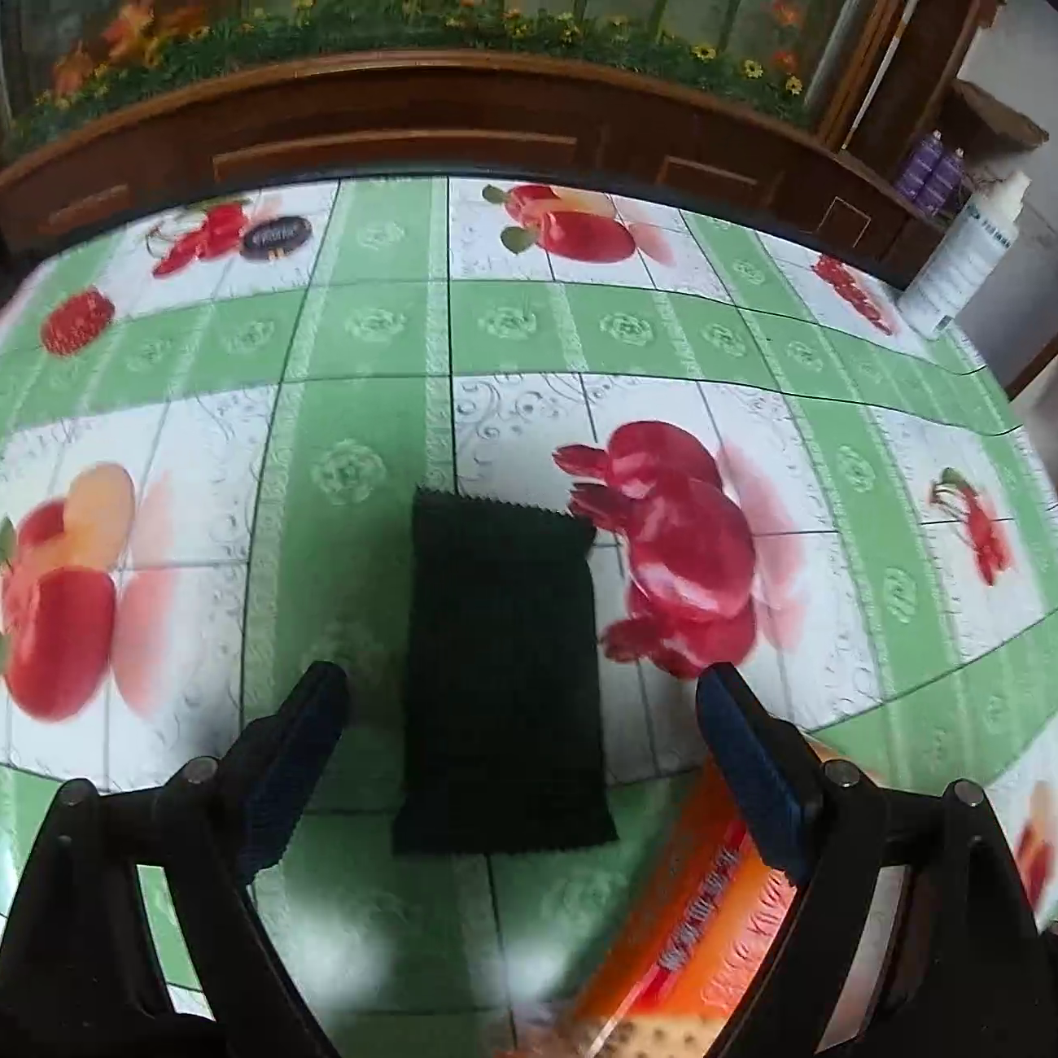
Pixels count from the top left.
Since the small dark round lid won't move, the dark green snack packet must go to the left in the image to meet it.
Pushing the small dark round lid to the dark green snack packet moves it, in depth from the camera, closer
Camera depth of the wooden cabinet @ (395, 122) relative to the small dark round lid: farther.
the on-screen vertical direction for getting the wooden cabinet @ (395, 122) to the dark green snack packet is down
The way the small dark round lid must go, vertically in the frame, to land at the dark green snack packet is down.
